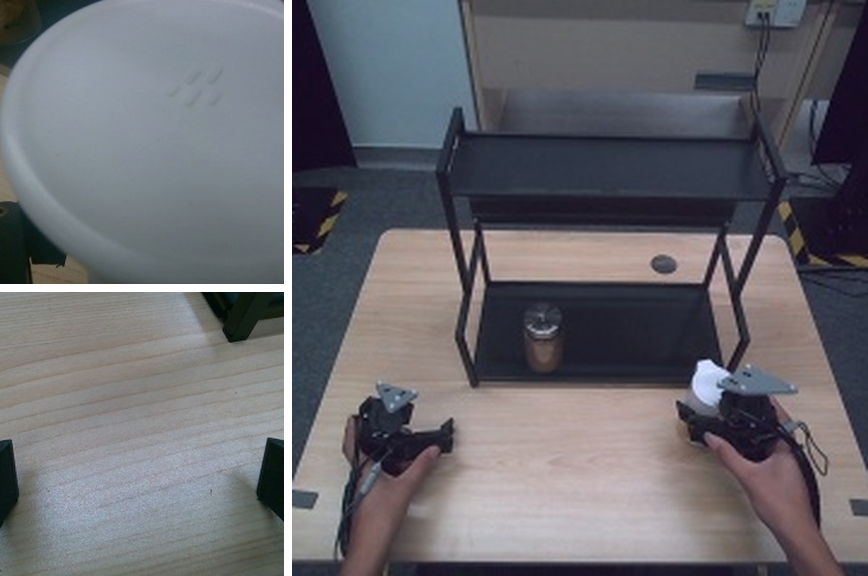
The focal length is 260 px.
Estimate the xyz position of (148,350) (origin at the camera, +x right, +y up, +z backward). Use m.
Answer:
(0.002, 0.034, -0.106)

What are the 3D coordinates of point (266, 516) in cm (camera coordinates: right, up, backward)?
(3.7, -2.5, -8.2)

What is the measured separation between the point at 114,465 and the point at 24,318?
79mm

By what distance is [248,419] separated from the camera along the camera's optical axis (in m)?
0.10

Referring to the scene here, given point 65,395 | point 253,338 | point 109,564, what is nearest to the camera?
point 109,564

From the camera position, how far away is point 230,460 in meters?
0.09

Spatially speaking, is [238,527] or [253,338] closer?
[238,527]

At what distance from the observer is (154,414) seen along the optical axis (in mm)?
93

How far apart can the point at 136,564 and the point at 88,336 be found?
3.47 inches

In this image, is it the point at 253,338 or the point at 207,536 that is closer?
the point at 207,536

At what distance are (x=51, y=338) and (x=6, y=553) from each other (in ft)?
0.27

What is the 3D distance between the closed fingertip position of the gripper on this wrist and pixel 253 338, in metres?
0.07

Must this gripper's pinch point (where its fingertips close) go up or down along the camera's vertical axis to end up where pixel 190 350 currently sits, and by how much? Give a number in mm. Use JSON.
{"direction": "up", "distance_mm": 41}

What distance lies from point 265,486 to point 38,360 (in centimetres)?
9.0

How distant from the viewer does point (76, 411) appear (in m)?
0.09

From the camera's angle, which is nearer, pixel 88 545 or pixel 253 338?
pixel 88 545

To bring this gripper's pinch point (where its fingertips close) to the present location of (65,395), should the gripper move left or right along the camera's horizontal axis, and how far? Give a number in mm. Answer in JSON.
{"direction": "left", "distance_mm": 24}

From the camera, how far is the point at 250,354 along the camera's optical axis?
0.11m

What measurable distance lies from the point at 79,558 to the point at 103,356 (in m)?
0.07

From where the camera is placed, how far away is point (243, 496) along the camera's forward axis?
8.4cm

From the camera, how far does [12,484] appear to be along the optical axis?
64 millimetres

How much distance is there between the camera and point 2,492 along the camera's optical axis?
59 millimetres

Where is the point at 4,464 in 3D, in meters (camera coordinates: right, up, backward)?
(-0.035, -0.008, -0.060)

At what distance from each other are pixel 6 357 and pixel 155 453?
71 mm

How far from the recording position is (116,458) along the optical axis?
84mm

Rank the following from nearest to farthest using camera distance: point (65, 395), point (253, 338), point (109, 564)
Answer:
point (109, 564), point (65, 395), point (253, 338)

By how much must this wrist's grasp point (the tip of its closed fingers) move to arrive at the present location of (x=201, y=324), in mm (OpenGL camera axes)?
(30, 55, -3)
